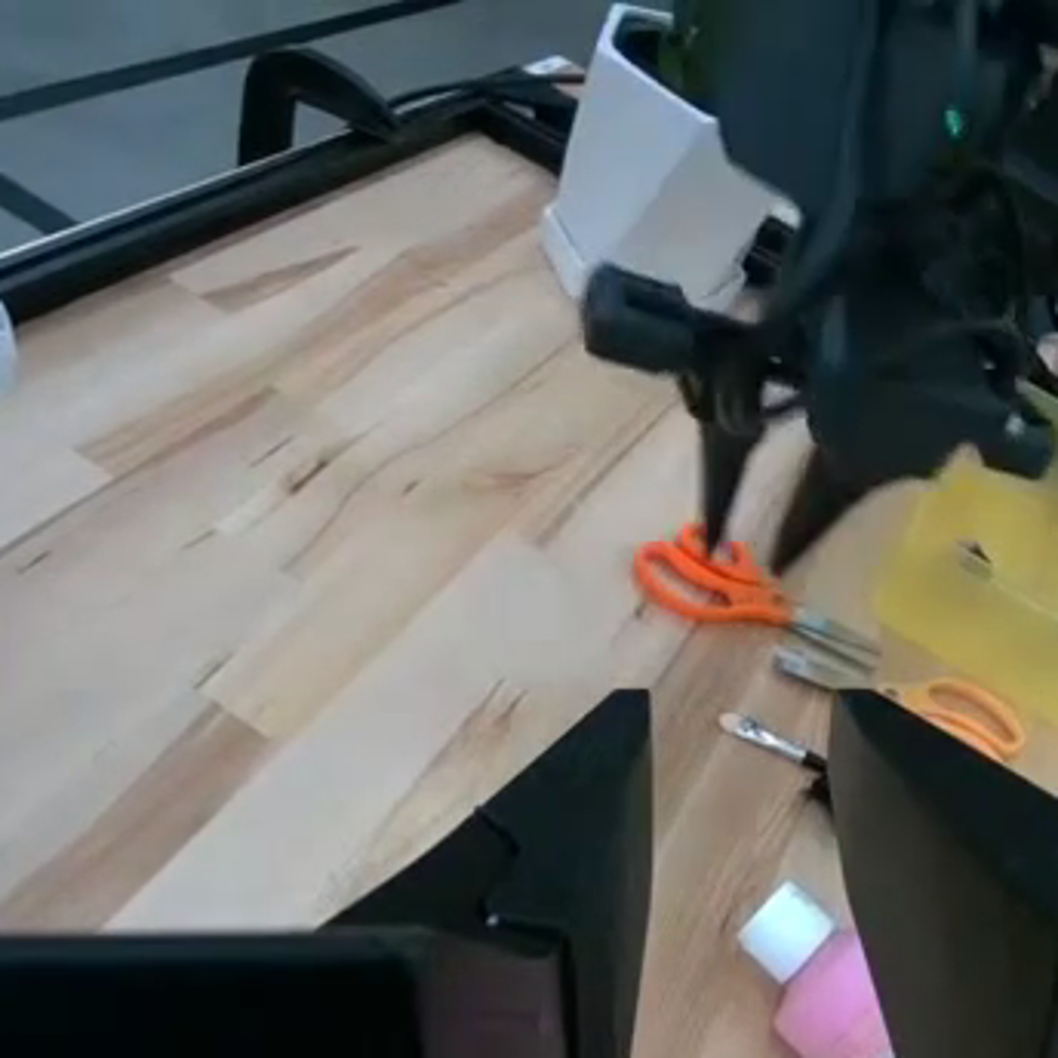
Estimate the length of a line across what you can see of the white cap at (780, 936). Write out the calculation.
Actual span ~ 2.6 cm
Edges: (757, 960), (813, 903)
Span in pixels = sqrt((813 - 757)**2 + (960 - 903)**2) = 80 px
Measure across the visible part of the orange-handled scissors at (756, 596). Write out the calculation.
Actual span ~ 12.3 cm
Edges: (640, 550), (874, 644)
Span in pixels = sqrt((874 - 640)**2 + (644 - 550)**2) = 252 px
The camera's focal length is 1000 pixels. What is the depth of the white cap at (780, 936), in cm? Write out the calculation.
Depth = focal length * actual span / span in pixels = 1000 * 2.6 / 80 = 32.5 cm
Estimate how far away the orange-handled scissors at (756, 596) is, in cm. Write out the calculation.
Depth = focal length * actual span / span in pixels = 1000 * 12.3 / 252 = 48.8 cm
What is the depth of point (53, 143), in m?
2.018
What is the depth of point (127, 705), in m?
0.341
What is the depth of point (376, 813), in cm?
34.5
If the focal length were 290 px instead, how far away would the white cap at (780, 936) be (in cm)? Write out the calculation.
Depth = focal length * actual span / span in pixels = 290 * 2.6 / 80 = 9.4 cm
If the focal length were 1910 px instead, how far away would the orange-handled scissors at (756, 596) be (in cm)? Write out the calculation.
Depth = focal length * actual span / span in pixels = 1910 * 12.3 / 252 = 93.2 cm
